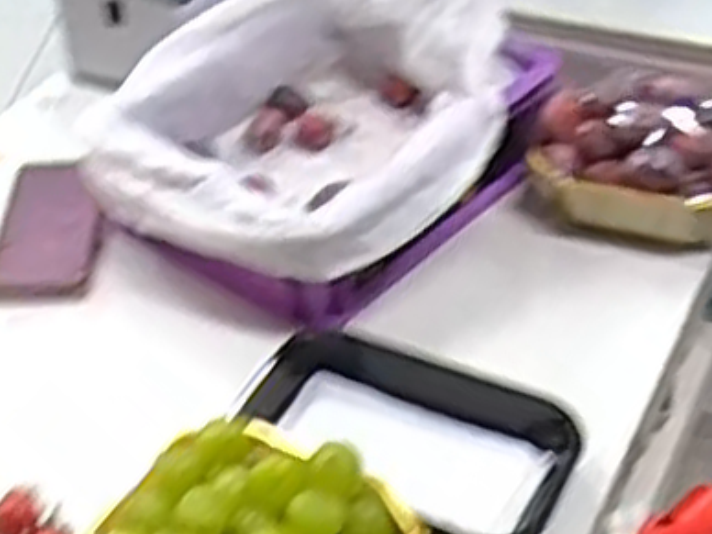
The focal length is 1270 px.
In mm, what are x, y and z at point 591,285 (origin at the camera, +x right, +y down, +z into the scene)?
(164, 13, 892)

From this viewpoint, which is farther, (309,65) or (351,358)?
(309,65)

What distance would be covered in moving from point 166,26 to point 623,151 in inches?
15.74

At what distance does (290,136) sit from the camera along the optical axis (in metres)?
1.006

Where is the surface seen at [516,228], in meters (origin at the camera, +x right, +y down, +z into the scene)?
(0.120, -0.029, 0.954)

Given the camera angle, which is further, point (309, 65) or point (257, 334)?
point (309, 65)

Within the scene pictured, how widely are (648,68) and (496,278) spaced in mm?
228

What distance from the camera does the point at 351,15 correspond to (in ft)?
3.395

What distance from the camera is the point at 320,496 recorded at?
2.194 feet

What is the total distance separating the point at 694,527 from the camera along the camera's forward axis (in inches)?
33.58

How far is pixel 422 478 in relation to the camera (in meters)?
0.789

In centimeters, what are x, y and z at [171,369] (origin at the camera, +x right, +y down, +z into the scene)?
(-12.6, 7.0, 86.0)

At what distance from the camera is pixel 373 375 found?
0.813m

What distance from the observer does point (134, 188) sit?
870mm

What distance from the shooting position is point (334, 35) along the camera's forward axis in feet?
3.470

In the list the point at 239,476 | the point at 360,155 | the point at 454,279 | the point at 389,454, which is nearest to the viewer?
the point at 239,476

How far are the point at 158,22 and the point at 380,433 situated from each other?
0.439 meters

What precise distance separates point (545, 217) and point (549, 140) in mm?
59

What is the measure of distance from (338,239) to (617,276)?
0.216m

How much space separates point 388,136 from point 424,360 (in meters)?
0.279

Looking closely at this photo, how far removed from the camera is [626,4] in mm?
1186

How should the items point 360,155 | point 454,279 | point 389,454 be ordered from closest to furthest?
point 389,454 < point 454,279 < point 360,155

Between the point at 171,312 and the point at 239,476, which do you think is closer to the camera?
the point at 239,476
